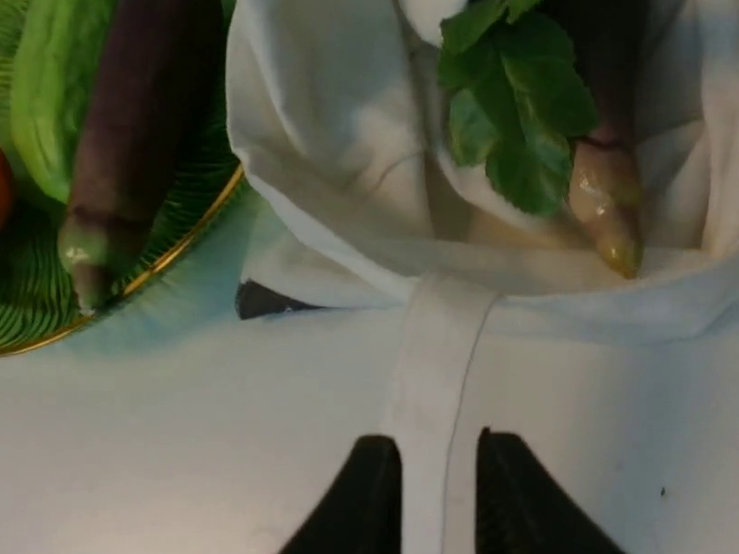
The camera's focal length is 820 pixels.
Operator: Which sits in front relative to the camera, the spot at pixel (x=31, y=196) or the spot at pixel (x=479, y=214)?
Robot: the spot at pixel (x=479, y=214)
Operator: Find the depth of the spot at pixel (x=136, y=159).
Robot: approx. 29.2 cm
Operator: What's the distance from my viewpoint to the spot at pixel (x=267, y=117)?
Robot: approx. 25.6 cm
